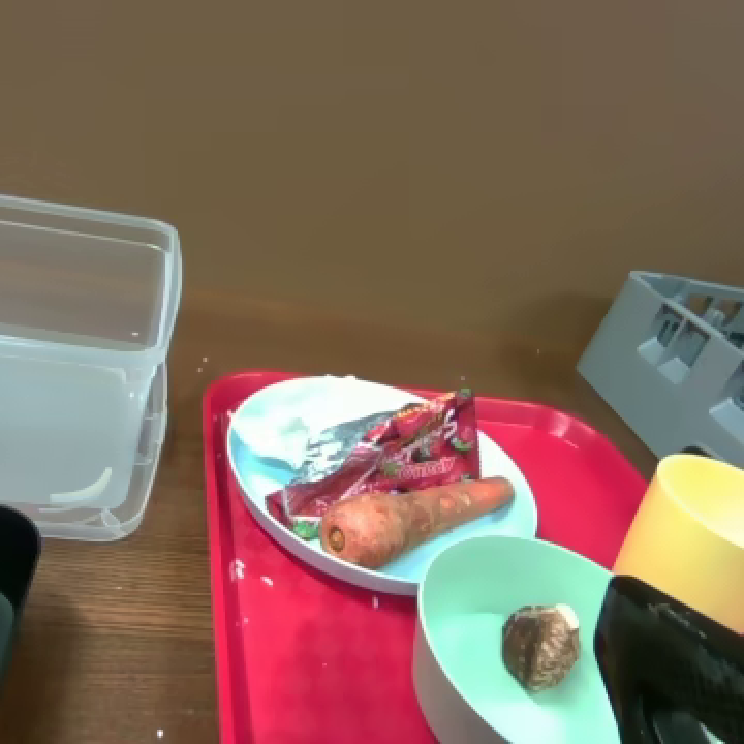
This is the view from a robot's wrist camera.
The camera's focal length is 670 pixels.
In the frame, the small brown food scrap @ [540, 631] relative to the plate @ [356, 395] is on the right.
To get the red snack wrapper @ [416, 453] to the position of the small brown food scrap @ [540, 631], move it in camera terms 37mm right, 67mm down and 86mm back.
For the carrot versus the plate @ [356, 395] in the camera frame, the vertical direction is down.
The gripper backs away from the carrot by moving to the left.
